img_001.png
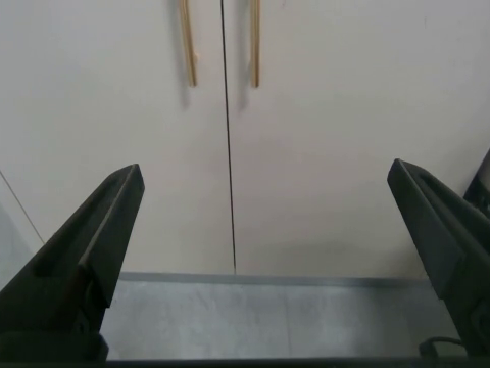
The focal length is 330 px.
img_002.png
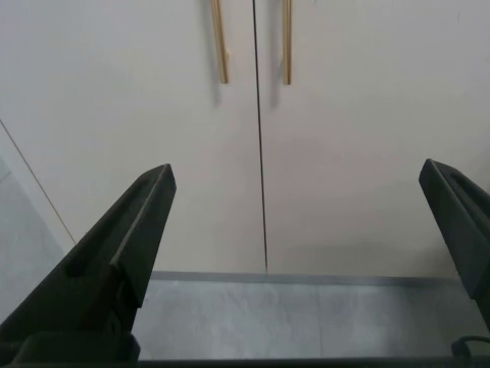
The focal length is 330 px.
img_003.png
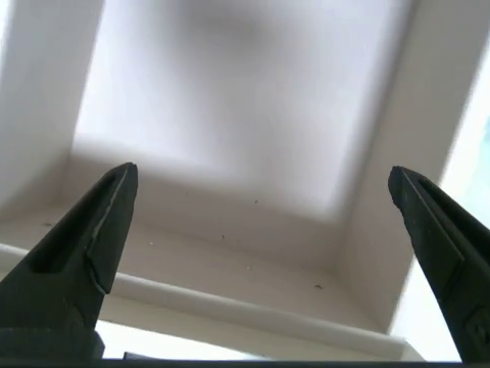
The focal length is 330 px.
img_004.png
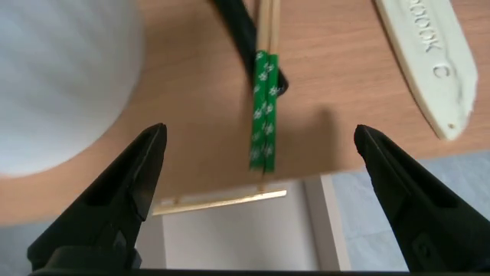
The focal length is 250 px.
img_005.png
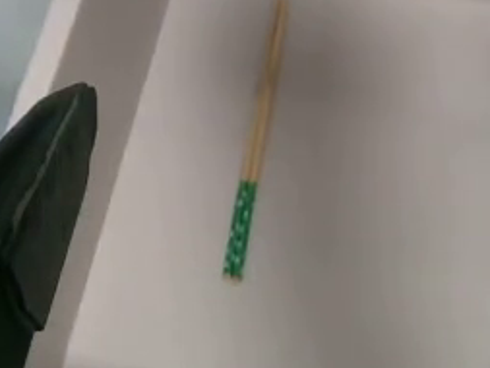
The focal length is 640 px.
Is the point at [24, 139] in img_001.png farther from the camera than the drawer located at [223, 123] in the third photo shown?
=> Yes
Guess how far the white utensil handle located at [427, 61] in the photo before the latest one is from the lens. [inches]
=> 6.1 inches
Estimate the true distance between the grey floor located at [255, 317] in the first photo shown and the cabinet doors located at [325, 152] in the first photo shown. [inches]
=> 16.5 inches
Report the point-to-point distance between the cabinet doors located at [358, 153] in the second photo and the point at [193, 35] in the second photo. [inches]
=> 10.8 inches
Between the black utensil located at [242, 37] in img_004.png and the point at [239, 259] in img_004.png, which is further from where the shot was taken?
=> The point at [239, 259] in img_004.png
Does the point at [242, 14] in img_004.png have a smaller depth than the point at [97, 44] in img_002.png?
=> Yes
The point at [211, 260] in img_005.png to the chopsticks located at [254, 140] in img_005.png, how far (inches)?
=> 3.5 inches
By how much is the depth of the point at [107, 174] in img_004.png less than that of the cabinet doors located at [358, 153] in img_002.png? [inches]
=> 15.5 inches
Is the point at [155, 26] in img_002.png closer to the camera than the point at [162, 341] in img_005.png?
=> Yes
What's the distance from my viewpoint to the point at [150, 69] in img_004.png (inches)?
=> 6.6 inches
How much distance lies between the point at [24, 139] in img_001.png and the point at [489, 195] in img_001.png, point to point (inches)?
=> 28.3 inches
